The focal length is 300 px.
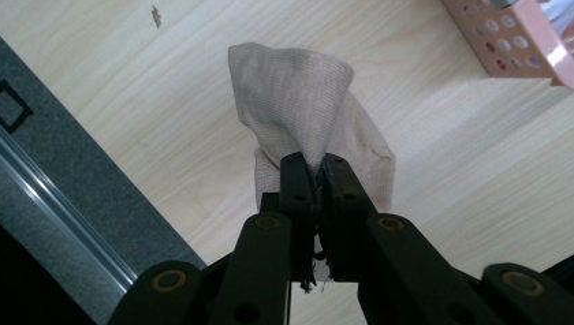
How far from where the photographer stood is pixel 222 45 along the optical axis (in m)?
0.235

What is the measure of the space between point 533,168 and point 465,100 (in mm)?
87

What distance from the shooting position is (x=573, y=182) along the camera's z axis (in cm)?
25.3

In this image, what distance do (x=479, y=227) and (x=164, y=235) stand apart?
974 millimetres

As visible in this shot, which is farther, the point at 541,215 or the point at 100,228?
the point at 100,228

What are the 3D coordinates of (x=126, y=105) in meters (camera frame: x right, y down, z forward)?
(-0.135, -0.048, 0.248)

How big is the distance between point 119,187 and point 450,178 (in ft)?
3.306

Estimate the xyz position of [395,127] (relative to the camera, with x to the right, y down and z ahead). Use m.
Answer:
(0.090, -0.029, 0.247)

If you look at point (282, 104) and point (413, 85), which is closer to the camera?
point (282, 104)

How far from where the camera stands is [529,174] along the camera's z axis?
253 mm

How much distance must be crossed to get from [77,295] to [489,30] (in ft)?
4.568

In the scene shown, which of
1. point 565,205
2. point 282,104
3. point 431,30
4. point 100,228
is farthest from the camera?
point 100,228

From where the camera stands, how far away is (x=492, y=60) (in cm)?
21.6

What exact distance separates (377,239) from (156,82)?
0.233 m

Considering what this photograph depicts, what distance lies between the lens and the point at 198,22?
0.231 metres

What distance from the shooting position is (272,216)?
7.7 centimetres

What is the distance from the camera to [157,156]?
10.17 inches

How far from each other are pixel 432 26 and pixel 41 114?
114.0 centimetres

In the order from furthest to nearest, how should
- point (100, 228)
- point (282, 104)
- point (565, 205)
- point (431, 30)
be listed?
point (100, 228) > point (565, 205) > point (431, 30) > point (282, 104)

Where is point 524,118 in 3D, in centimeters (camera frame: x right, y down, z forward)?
(19.4, -3.6, 24.2)

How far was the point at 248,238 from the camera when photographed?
0.068 meters

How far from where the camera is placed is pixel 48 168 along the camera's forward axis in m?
0.977

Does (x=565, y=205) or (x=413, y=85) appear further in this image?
(x=565, y=205)
